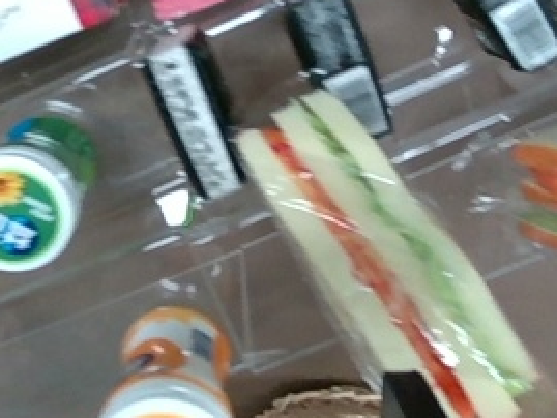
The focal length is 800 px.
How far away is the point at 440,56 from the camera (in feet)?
1.634

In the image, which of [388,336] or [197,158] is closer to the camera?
[388,336]

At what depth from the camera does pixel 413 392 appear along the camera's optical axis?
0.134 metres

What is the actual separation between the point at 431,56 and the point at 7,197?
0.915 ft

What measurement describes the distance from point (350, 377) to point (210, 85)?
0.290 metres

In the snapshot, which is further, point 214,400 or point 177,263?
point 177,263

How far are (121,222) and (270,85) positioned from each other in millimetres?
132

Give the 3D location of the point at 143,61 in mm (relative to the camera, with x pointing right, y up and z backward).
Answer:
(-61, 67, -353)

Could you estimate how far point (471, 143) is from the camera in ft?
1.723

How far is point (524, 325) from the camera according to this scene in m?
0.574

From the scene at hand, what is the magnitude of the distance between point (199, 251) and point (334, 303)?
0.718 ft

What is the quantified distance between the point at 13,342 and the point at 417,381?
17.93 inches

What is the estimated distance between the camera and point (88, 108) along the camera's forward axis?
18.67 inches

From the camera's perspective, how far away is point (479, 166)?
20.97 inches

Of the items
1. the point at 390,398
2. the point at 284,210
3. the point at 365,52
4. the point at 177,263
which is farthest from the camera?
the point at 177,263

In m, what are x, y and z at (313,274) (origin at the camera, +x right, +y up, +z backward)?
(0.014, -0.026, -0.337)

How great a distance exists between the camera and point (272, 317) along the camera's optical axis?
0.560 m

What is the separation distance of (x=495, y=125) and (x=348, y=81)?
19.1 cm

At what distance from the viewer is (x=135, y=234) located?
520 mm

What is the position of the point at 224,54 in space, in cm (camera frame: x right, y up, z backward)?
(-3.3, 9.5, -48.1)

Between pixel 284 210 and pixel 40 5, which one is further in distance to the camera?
pixel 40 5

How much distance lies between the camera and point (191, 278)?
1.771 feet

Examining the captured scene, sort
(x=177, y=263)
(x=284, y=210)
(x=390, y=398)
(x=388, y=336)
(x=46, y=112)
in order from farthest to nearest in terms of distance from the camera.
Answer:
1. (x=177, y=263)
2. (x=46, y=112)
3. (x=284, y=210)
4. (x=388, y=336)
5. (x=390, y=398)
